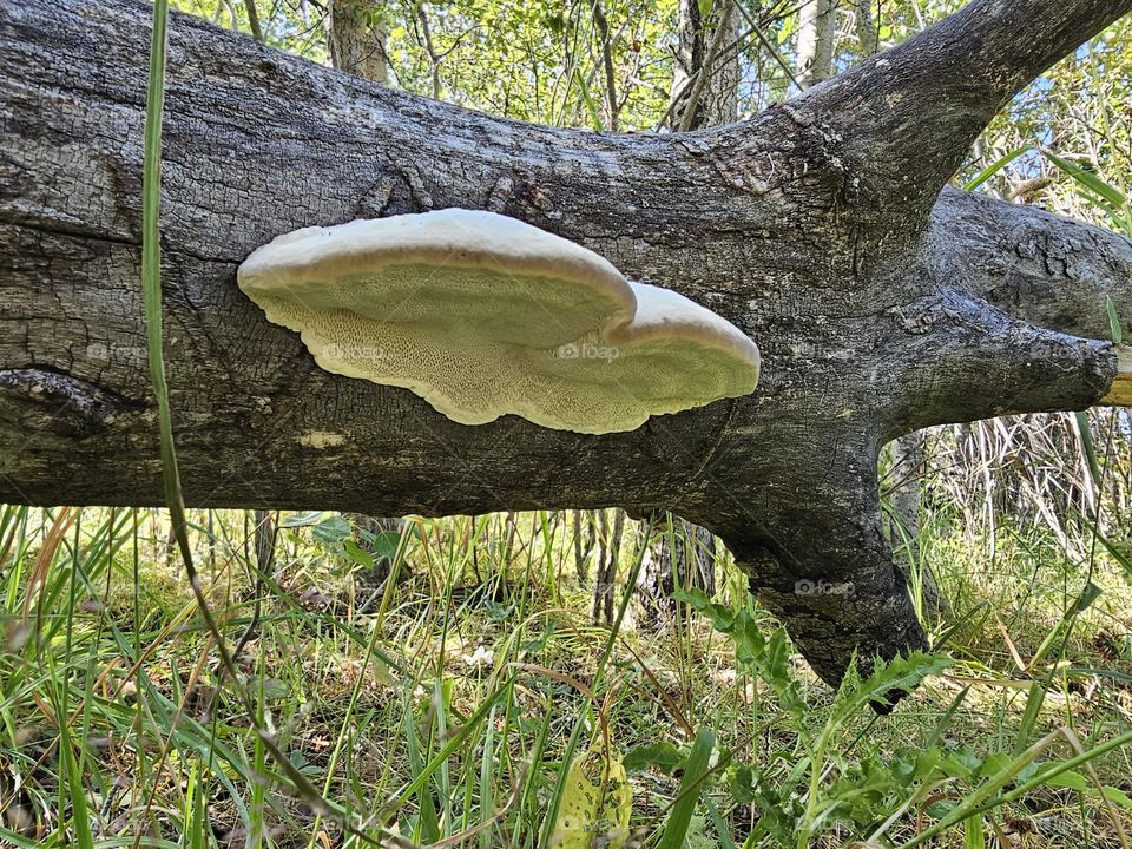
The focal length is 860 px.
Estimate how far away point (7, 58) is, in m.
0.350
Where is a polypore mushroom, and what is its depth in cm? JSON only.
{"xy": [495, 322], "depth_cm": 35.6}
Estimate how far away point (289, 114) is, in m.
0.398
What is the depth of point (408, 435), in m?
0.411
